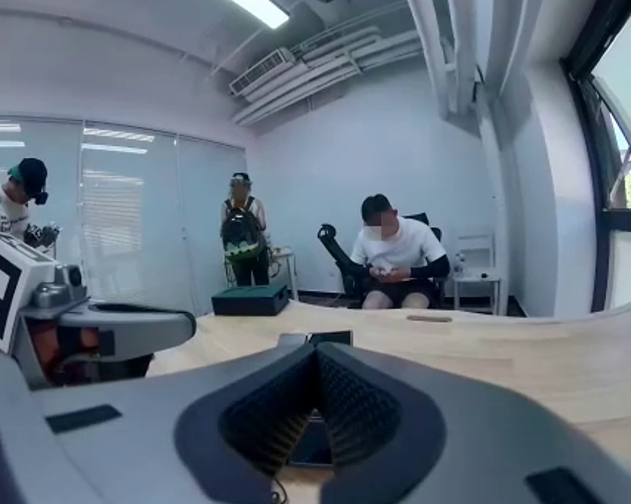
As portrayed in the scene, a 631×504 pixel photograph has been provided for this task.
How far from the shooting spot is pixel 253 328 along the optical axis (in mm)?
612

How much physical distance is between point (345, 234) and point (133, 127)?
2.846 m

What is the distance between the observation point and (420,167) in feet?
6.823

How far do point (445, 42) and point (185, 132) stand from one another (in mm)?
3131

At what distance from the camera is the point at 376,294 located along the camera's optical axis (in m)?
1.316

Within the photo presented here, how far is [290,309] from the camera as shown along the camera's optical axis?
74.8cm

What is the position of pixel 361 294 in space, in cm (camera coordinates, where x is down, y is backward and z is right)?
(30.3, -153.9, 31.9)

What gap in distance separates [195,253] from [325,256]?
1666 millimetres

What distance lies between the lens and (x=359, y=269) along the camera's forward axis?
1.449 m

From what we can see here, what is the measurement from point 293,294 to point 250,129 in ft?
8.675

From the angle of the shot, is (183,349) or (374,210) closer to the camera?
(183,349)

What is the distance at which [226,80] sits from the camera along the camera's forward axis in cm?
275.3

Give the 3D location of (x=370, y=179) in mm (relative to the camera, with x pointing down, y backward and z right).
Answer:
(-819, -2405, 621)

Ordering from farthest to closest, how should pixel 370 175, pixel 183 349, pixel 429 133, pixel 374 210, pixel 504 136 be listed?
pixel 370 175 > pixel 429 133 > pixel 504 136 > pixel 374 210 > pixel 183 349

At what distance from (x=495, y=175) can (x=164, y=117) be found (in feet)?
11.650

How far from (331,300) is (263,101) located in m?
2.723

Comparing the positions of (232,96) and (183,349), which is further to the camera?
(232,96)

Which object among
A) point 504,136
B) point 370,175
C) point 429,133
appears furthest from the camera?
point 370,175

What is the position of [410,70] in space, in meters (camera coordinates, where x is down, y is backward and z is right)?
(-1.989, -1.892, 1.042)

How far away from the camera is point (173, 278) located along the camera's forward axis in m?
2.423

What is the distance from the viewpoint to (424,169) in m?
2.059

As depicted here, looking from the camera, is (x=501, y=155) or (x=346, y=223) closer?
(x=501, y=155)

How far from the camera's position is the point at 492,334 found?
1.246 ft
